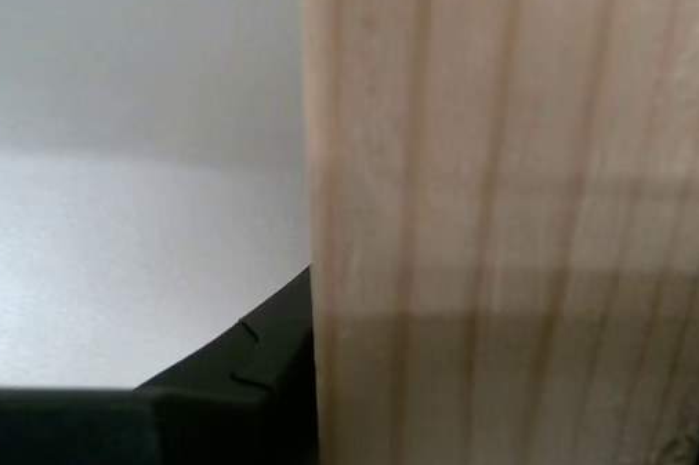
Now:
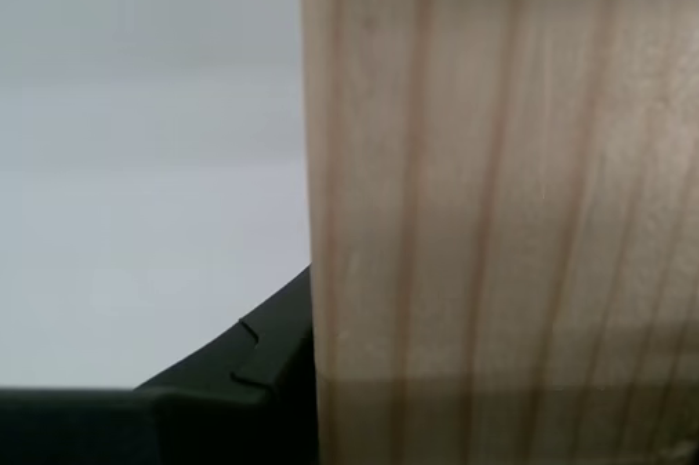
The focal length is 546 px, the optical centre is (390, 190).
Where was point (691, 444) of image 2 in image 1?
on the gripper
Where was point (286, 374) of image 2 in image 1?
on the gripper
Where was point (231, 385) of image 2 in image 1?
on the gripper
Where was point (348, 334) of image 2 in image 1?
moved
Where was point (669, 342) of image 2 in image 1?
on the gripper
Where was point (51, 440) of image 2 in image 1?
on the gripper
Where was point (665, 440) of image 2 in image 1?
on the gripper
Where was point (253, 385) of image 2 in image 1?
on the gripper
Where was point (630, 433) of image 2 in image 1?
on the gripper
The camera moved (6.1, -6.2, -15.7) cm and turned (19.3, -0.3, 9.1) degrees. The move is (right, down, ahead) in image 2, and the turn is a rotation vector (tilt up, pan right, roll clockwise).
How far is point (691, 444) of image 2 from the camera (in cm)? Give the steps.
Same point in image 1: it moves with the camera, so can't triangulate
Estimated depth ≈ 5.8 cm
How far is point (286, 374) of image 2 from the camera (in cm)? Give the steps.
Same point in image 1: it moves with the camera, so can't triangulate
Estimated depth ≈ 6.3 cm
